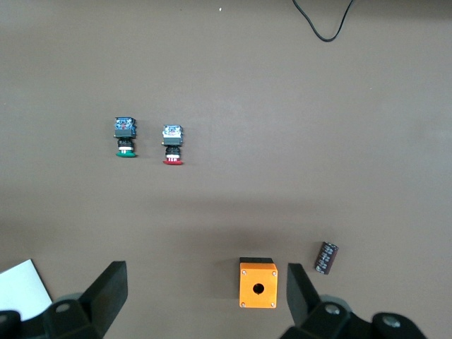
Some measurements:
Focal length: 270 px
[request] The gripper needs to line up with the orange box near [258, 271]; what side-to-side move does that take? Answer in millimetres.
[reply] Right 74 mm
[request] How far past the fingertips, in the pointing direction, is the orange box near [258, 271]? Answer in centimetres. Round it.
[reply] Approx. 36 cm
